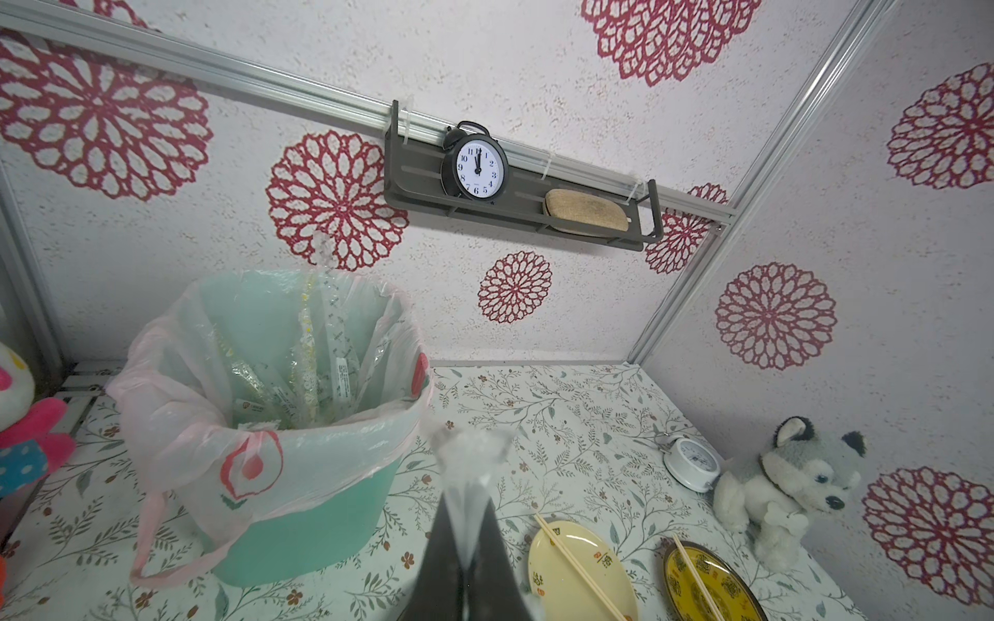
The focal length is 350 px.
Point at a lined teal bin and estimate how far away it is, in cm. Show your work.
Pixel: (302, 542)
Endpoints: (218, 577), (383, 504)
Apparent span = √((383 − 218)² + (577 − 504)²) = 180 px
Real span ≈ 18.7 cm
Distance from the camera = focal length × real span ÷ apparent span = 350 × 18.7 ÷ 180 = 36.4 cm
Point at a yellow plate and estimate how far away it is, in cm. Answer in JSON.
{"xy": [557, 591], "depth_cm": 44.5}
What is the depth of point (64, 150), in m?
0.41
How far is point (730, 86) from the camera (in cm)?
62.9
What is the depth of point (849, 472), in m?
0.51
